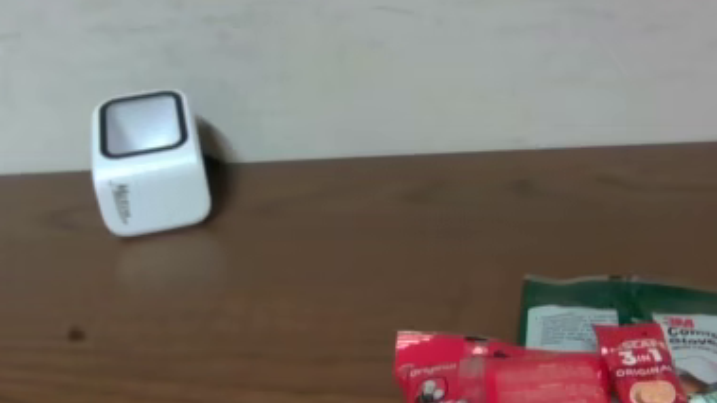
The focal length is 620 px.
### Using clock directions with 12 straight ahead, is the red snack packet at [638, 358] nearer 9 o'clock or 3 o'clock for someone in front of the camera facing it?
9 o'clock

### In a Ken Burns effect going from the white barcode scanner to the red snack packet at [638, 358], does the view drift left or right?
right

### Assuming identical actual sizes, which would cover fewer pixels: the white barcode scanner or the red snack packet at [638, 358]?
the white barcode scanner

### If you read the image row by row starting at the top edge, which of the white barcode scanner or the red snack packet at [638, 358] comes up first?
the white barcode scanner

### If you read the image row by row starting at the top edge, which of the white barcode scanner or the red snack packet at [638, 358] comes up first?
the white barcode scanner

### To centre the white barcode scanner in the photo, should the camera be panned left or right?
left

